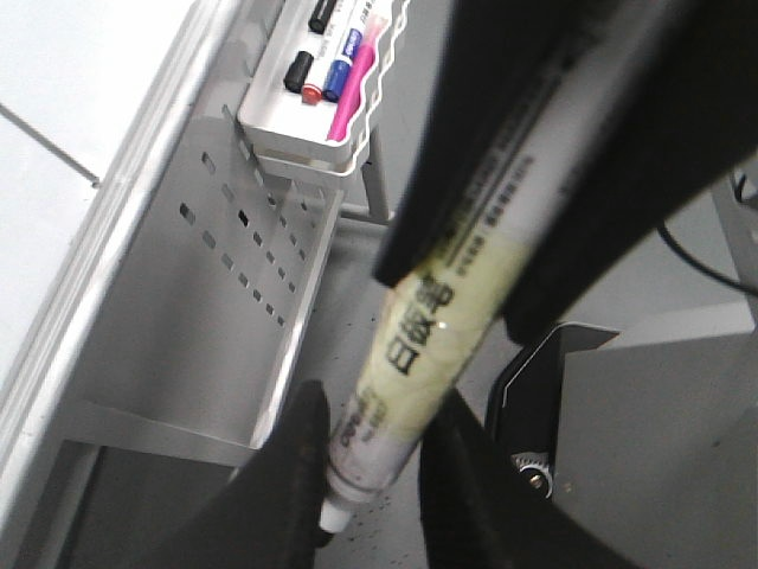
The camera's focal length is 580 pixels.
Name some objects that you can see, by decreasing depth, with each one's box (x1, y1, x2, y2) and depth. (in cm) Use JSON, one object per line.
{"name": "black marker pen", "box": [283, 51, 314, 94], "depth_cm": 45.6}
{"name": "blue marker pen", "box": [322, 0, 377, 102], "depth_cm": 45.5}
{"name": "pink marker pen", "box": [327, 14, 387, 141], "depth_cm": 44.4}
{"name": "white metal tray", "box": [238, 0, 410, 190], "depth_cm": 42.7}

